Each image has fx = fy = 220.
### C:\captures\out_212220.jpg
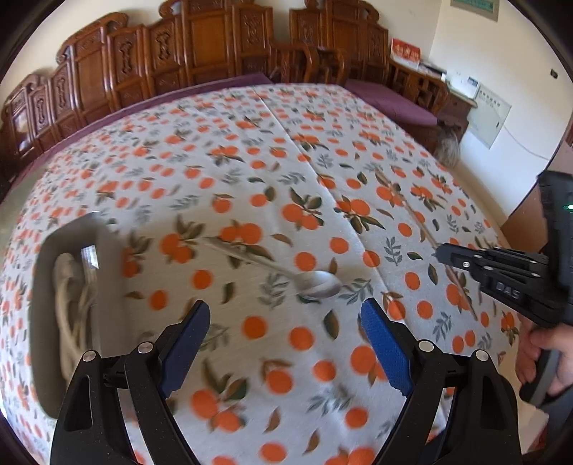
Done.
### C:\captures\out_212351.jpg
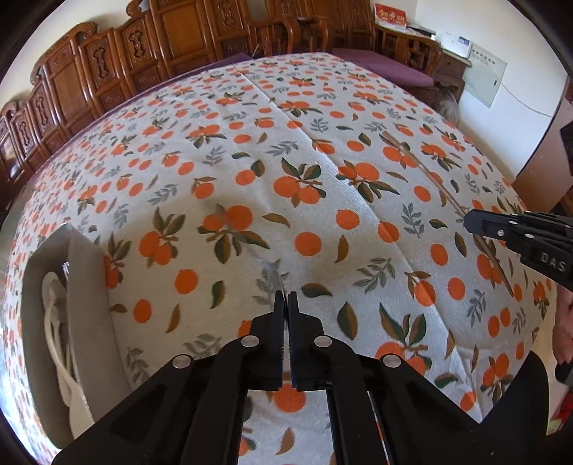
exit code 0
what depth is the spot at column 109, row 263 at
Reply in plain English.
The photo places the spot at column 109, row 263 at a depth of 6.7 inches.
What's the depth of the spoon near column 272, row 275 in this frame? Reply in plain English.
The photo places the spoon near column 272, row 275 at a depth of 6.3 inches.
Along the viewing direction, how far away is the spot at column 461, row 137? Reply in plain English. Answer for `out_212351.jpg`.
The spot at column 461, row 137 lies at roughly 10.2 inches from the camera.
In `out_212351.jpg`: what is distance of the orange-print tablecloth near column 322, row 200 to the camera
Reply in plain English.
Measured from the camera, the orange-print tablecloth near column 322, row 200 is 7.6 inches away.
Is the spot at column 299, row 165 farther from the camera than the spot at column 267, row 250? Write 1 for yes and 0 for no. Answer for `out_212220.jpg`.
1
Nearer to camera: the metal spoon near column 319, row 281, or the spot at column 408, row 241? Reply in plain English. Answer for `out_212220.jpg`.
From the camera's viewpoint, the closer of the metal spoon near column 319, row 281 and the spot at column 408, row 241 is the metal spoon near column 319, row 281.
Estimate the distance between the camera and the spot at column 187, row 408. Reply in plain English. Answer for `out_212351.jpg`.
The distance from the camera to the spot at column 187, row 408 is 2.0 inches.
